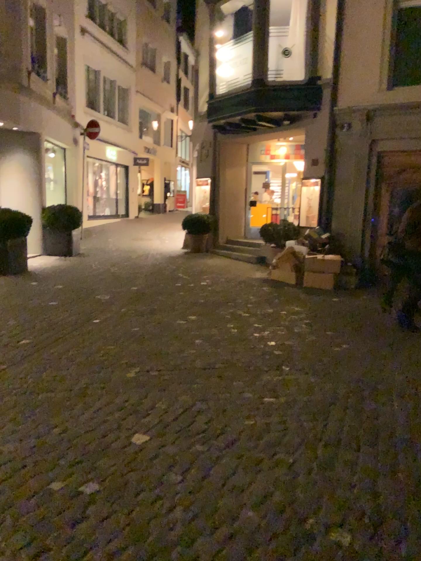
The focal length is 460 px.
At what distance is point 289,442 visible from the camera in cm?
271

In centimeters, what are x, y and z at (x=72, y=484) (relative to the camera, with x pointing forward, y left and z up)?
(224, 67, -102)

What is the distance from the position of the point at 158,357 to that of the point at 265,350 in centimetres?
106

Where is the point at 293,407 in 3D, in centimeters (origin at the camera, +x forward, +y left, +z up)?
(319, -58, -92)

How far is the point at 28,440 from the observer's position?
2.64 m

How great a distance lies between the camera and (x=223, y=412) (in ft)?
10.1

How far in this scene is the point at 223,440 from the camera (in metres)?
2.70

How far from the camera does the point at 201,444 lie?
264cm

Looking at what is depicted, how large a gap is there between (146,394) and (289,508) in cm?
146

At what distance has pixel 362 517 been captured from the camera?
209cm

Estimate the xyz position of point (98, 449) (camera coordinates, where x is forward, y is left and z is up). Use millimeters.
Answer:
(2561, 615, -970)

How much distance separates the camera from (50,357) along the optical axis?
4.02 metres

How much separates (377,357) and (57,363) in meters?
2.94

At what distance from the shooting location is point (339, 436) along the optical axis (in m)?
2.83

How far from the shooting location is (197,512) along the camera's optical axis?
207cm

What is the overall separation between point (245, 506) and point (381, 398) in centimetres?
172

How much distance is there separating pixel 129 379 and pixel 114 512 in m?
1.58
